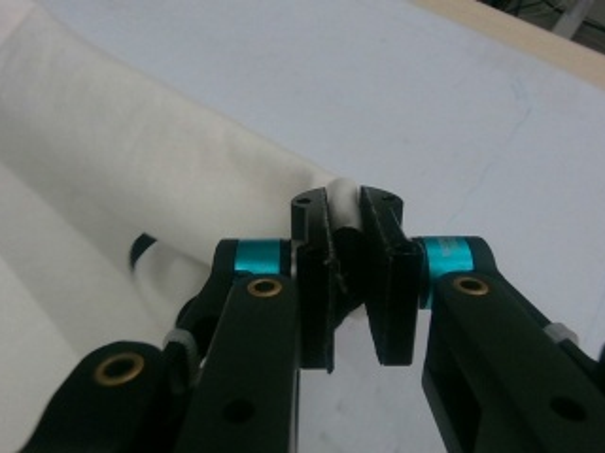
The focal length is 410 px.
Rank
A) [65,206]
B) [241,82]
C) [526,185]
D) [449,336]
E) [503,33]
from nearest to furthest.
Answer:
[449,336] → [65,206] → [526,185] → [241,82] → [503,33]

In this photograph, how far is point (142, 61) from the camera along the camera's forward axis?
255 millimetres

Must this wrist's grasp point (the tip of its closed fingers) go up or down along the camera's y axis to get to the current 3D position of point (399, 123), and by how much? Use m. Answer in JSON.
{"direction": "up", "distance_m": 0.065}

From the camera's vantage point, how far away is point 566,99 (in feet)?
0.825

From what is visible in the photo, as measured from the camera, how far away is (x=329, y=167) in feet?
0.708

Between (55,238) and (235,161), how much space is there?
91mm

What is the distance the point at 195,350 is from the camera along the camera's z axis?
7.1cm

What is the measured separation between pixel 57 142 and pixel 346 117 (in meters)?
0.148

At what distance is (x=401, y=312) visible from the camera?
83mm

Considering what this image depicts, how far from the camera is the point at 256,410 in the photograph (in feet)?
0.162

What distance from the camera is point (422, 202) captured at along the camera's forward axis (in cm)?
20.6

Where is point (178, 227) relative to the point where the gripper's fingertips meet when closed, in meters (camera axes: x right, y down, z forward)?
(-0.058, -0.006, 0.052)

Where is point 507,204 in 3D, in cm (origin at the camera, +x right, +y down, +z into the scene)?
(10.4, -1.1, 20.8)

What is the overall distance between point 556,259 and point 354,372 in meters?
0.112

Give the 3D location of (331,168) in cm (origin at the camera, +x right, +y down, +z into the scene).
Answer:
(1.5, -3.0, 21.5)

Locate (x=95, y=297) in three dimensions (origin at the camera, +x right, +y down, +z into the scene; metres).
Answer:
(-0.086, 0.029, 0.170)

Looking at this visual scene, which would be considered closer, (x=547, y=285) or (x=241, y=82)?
(x=547, y=285)

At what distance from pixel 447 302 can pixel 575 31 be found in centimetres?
172.6

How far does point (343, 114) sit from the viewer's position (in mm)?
237

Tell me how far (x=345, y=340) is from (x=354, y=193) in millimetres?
69

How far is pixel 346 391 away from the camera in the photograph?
0.158 m

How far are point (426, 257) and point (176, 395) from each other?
5.4 centimetres

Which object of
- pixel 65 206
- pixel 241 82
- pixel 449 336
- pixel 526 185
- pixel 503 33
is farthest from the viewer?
pixel 503 33

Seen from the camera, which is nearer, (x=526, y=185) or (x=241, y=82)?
(x=526, y=185)

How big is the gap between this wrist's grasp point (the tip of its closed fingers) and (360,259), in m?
0.012

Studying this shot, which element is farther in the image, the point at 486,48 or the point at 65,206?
the point at 486,48

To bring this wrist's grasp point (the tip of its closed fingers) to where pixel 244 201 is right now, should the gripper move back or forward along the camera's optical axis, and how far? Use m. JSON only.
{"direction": "forward", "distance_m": 0.048}
